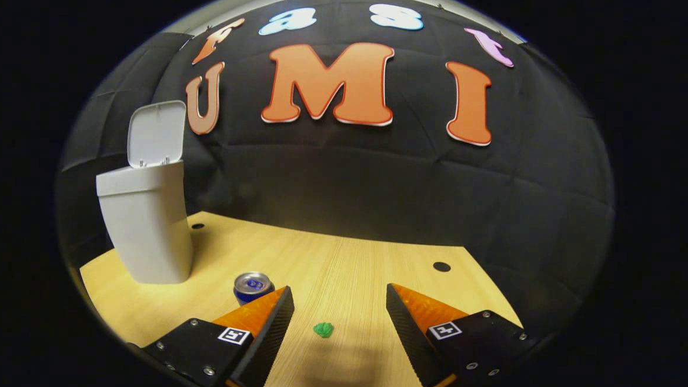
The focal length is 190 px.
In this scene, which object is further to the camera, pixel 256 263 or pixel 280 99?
pixel 280 99

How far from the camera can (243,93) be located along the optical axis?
45.3 cm

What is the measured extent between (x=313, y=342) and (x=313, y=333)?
2.0cm

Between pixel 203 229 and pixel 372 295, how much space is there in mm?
582

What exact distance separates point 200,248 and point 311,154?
443 millimetres

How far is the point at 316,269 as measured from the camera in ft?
1.36

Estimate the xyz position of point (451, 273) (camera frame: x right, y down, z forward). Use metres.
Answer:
(0.302, 0.243, 0.418)

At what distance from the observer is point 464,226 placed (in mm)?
548

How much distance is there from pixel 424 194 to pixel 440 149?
0.526 feet

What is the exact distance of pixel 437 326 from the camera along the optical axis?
6.5 cm

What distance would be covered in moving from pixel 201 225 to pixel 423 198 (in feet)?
2.49

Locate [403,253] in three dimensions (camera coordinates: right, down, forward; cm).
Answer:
(18.2, 20.2, 52.7)

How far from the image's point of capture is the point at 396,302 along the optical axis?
110 mm

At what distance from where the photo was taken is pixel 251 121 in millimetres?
487

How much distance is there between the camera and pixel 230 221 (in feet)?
1.99

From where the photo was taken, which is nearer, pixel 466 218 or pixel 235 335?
pixel 235 335

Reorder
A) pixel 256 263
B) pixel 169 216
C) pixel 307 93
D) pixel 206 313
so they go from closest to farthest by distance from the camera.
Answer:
pixel 206 313 → pixel 169 216 → pixel 256 263 → pixel 307 93

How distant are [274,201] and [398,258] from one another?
433mm

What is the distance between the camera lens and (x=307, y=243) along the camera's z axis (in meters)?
0.54

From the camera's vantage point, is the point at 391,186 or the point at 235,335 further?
the point at 391,186

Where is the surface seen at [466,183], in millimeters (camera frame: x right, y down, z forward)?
(376, -40, 496)

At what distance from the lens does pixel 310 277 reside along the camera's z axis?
1.242 feet

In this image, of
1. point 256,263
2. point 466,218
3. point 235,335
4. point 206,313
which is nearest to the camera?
point 235,335
